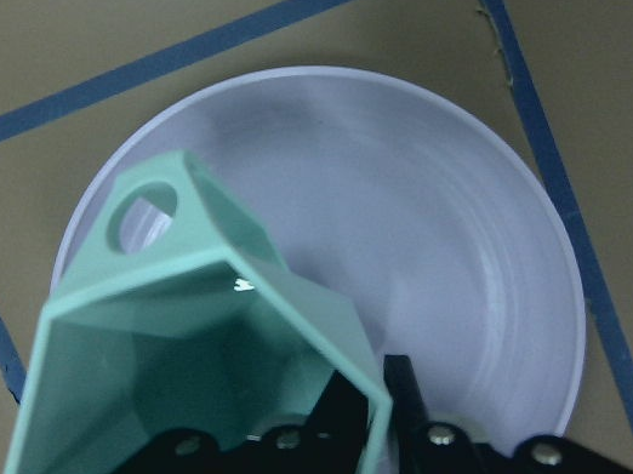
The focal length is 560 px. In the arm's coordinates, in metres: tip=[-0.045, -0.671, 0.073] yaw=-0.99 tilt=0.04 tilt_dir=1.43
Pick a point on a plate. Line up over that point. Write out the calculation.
Plate: pixel (388, 198)
Where the gripper would land: (366, 389)
Gap right in the image ~ 0.012 m
Gap up in the image ~ 0.048 m
Image right, in the arm's axes = (cos(yaw), sin(yaw)) = (cos(-0.99), sin(-0.99)) = (0.549, -0.836)
Image up, in the arm's axes = (-sin(yaw), cos(yaw)) = (0.836, 0.549)
Move = gap right * image right + gap up * image up = 0.012 * (0.549, -0.836) + 0.048 * (0.836, 0.549) = (0.047, 0.016) m
New position = tip + move = (-0.045, -0.671) + (0.047, 0.016) = (0.002, -0.655) m
Length of the move = sqrt(0.047**2 + 0.016**2) = 0.050 m
Lined up already (within 0.02 m)? 0.050 >= 0.02, so no
